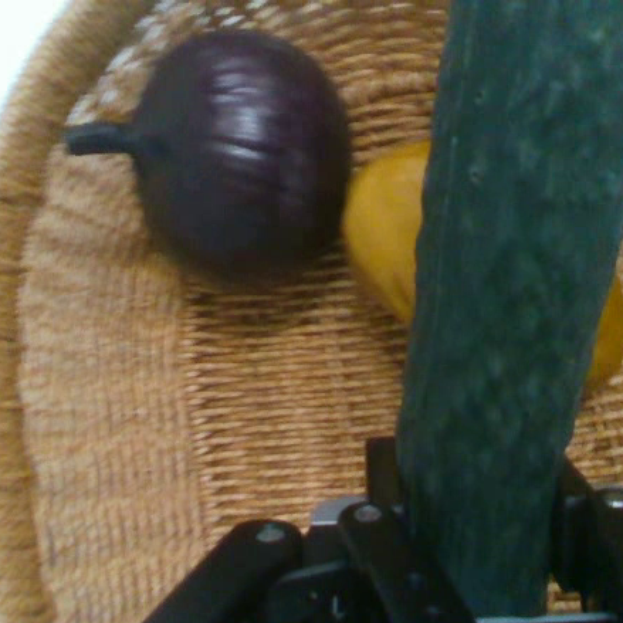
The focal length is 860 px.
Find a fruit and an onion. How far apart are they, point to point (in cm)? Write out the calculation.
Fruit: at (381, 233), depth: about 24.2 cm
Onion: at (232, 149), depth: about 24.9 cm
Difference across the image: about 5.0 cm
Depth difference = 24.9 - 24.2 = 0.7 cm
Distance = sqrt(difference across the image^2 + depth difference^2) = sqrt(5.0^2 + 0.7^2) = 5.0 cm
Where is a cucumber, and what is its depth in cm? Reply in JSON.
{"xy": [524, 284], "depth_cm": 12.8}
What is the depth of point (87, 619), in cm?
28.8
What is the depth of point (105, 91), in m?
0.29
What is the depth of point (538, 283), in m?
0.13
